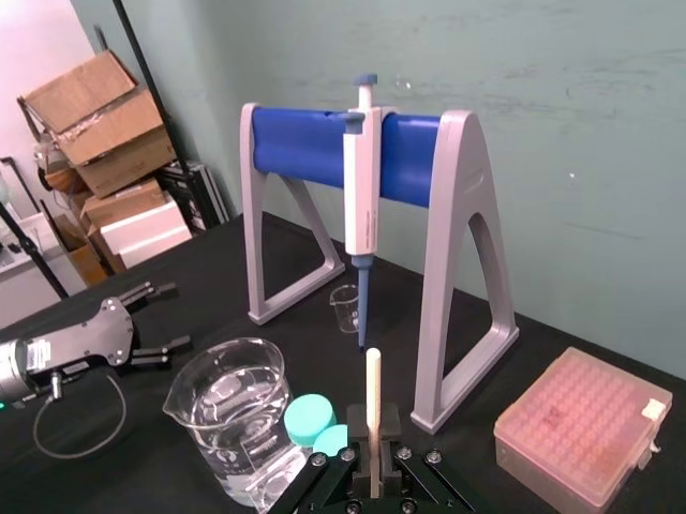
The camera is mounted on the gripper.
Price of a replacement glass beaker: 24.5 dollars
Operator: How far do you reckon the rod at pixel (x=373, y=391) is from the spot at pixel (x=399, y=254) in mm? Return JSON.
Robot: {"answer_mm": 956}
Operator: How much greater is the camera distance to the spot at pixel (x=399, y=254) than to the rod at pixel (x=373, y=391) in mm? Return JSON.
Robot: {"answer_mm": 945}
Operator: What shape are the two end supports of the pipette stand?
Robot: Like a letter A
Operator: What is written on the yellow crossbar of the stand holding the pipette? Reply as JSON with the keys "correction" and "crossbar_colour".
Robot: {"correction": "The crossbar is not yellow, and no writing can be made out on it.", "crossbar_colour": "blue"}
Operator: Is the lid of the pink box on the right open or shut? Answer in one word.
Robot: Shut
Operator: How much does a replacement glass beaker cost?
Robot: A replacement glass beaker costs 24.5 dollars.
